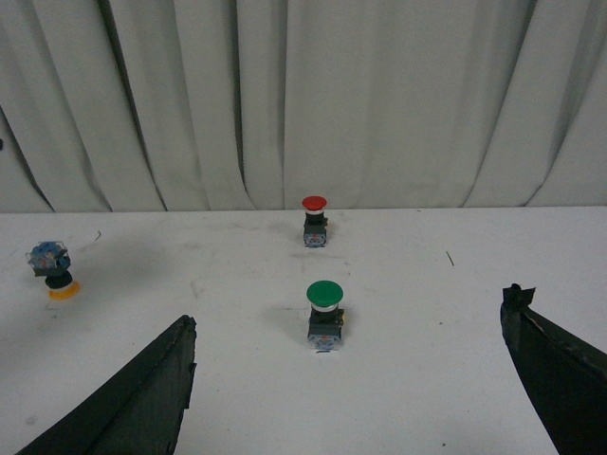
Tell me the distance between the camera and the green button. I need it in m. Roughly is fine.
0.39 m
